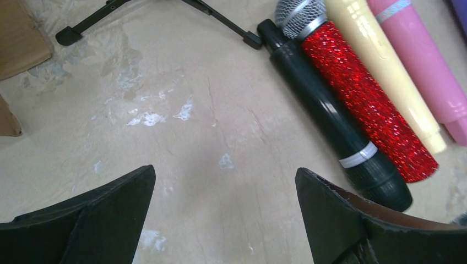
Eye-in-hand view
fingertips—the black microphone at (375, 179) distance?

It's 15.9 cm.

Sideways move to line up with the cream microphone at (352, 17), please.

Probably 12.7 cm right.

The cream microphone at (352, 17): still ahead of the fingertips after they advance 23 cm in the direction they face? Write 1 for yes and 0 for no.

0

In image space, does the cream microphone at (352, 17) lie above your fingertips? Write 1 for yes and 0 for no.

1.

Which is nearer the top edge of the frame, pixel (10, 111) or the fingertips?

Pixel (10, 111) is nearer the top of the frame than the fingertips.

